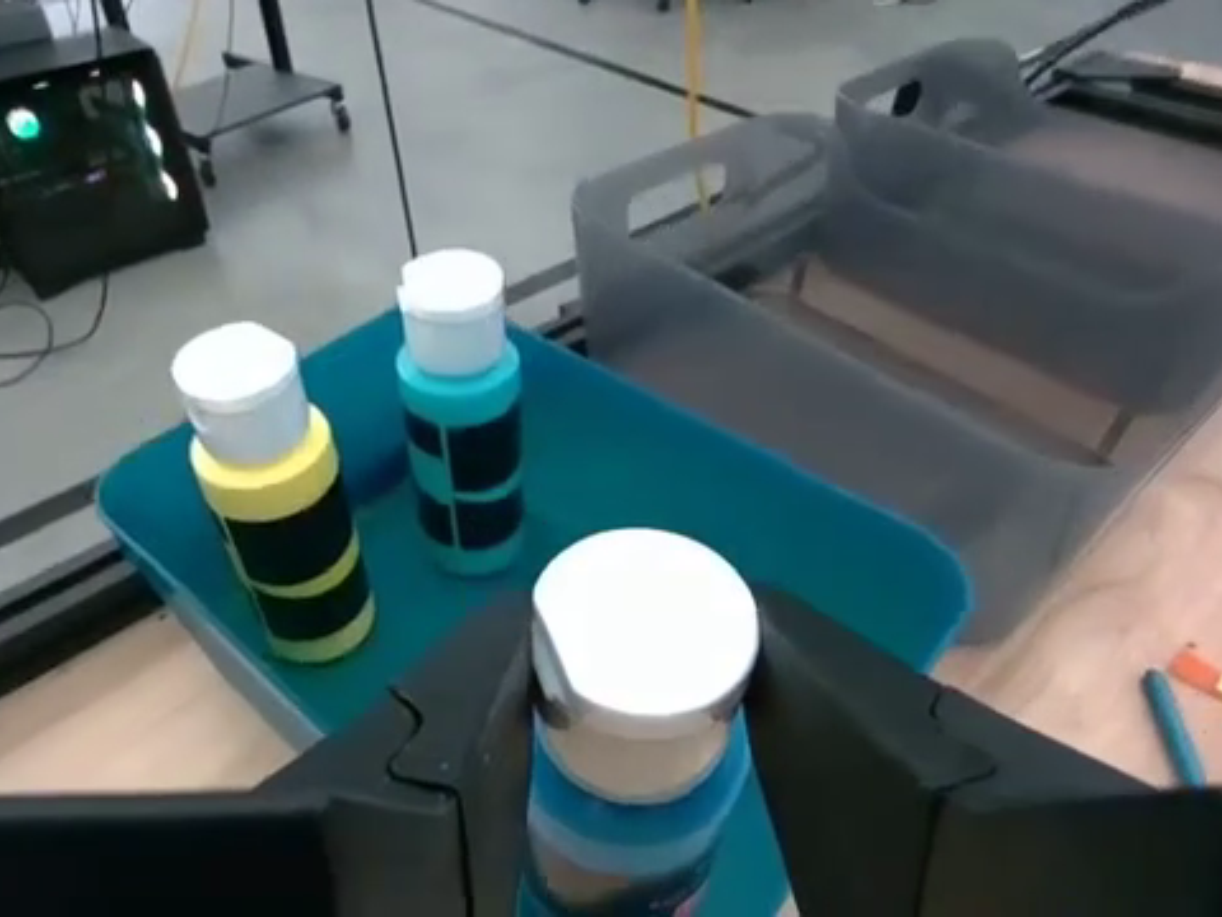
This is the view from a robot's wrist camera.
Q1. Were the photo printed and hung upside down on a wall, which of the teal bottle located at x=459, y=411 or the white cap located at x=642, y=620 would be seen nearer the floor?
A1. The teal bottle.

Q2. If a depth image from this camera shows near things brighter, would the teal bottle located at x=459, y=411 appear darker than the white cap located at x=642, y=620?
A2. Yes.

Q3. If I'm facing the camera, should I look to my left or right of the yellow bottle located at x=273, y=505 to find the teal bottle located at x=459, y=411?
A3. Left.

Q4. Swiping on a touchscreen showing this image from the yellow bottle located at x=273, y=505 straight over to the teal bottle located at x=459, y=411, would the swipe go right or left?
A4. Right.

